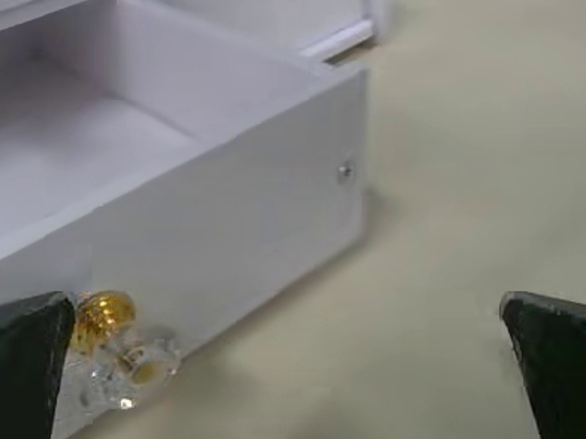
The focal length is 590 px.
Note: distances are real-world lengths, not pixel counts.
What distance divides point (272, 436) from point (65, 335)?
0.170ft

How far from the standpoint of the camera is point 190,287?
12.8 cm

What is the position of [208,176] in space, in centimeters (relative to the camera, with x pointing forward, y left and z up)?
(11.5, 1.7, 0.8)

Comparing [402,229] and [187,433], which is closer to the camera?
[187,433]

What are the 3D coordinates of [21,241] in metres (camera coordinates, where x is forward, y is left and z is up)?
(0.093, 0.044, -0.003)

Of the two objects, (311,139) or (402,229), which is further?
(402,229)

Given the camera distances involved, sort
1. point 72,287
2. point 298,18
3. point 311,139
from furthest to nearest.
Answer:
1. point 298,18
2. point 311,139
3. point 72,287

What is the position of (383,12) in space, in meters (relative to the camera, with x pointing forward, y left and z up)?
(0.267, -0.038, 0.089)

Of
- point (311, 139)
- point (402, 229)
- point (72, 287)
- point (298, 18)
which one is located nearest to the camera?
point (72, 287)

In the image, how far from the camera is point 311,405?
4.91 inches

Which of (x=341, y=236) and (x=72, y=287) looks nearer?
(x=72, y=287)

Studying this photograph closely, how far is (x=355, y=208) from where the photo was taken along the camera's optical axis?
0.515ft

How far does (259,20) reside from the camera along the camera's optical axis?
225 millimetres

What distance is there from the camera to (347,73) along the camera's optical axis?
13.2 cm

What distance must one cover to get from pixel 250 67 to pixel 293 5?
91 millimetres

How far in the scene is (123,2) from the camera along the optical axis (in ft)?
0.595

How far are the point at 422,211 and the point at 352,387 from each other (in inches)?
2.60

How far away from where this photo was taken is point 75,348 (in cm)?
10.9

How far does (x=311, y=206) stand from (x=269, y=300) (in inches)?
1.06

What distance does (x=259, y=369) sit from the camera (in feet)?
0.438

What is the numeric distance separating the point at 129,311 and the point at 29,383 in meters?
0.040

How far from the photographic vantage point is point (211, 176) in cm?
11.6

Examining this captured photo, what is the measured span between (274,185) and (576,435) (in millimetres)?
76
